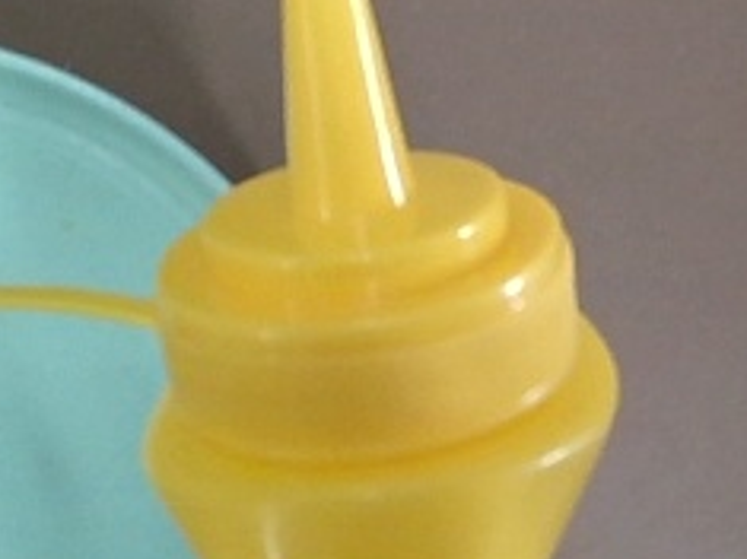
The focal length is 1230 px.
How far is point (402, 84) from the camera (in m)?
0.292
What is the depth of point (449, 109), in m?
0.296
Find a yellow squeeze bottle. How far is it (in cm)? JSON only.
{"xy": [383, 420], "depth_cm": 11.9}
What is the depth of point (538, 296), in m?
0.120
